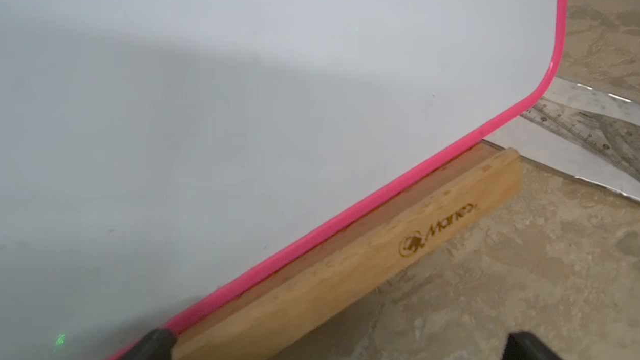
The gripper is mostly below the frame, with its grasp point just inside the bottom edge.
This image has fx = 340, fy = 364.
[request] How far ahead of your fingertips is the wooden block at (347, 264), counting only the way the gripper faces?
[reply] 24 millimeters
[request] sideways offset the wooden block at (347, 264) vs gripper
[reply] 1 millimeter right
